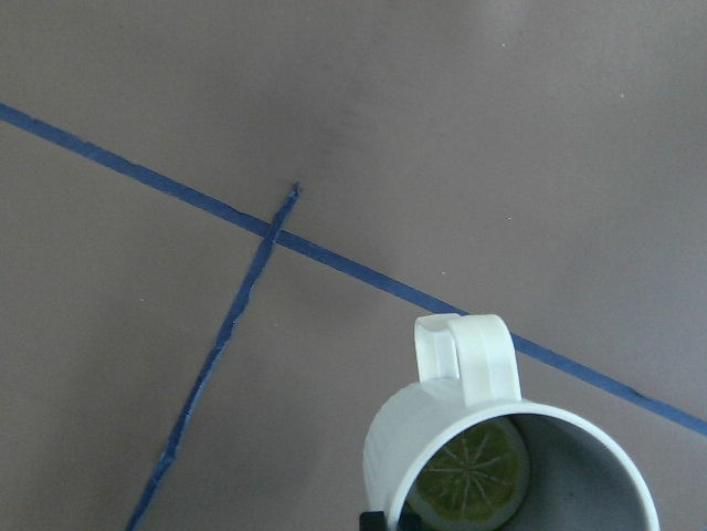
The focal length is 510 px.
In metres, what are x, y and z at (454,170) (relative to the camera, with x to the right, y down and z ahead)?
(0.070, -0.068, 0.358)

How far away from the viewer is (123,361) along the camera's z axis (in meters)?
0.334

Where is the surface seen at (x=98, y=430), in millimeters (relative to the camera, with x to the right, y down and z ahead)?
(-166, 105, 333)

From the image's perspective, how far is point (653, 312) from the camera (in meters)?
0.380

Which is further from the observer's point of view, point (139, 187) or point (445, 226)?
point (445, 226)

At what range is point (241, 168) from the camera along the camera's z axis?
13.38 inches

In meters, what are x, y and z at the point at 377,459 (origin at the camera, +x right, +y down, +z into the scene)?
(0.008, 0.067, 0.181)

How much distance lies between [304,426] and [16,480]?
7.35 inches

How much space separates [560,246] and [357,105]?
175 millimetres

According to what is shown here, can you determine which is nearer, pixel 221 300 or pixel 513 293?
pixel 221 300

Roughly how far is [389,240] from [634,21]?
0.790ft

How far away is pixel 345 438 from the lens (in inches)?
13.93

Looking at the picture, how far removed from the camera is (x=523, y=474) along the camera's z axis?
8.13 inches

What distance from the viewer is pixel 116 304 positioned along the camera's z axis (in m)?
0.332

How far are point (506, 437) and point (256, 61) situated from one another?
0.274 metres

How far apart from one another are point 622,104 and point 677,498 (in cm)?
29.7

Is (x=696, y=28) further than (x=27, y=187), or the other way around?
(x=696, y=28)

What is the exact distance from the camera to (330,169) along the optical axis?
34.7 cm

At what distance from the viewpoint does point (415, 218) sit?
35.6 cm

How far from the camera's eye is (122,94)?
0.329 meters

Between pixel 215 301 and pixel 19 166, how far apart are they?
0.148 metres
